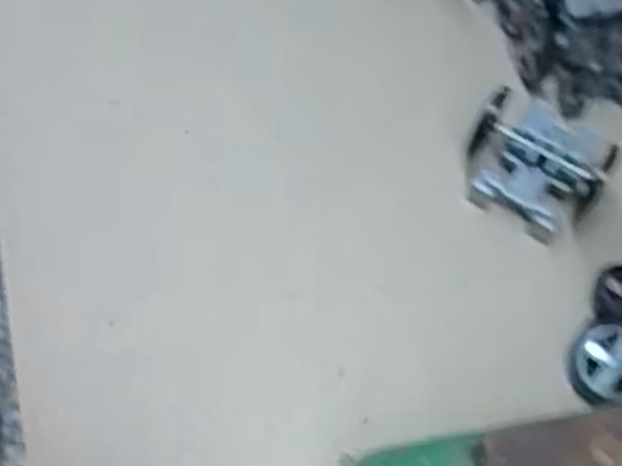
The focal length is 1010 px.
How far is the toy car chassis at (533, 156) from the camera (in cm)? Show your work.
Endpoints: (472, 132), (596, 201)
Actual size ≈ 5.0 cm
Apparent size = √((596 − 472)² + (201 − 132)²) = 142 px
Distance from the camera = focal length × actual size / apparent size = 1010 × 5.0 / 142 = 35.6 cm
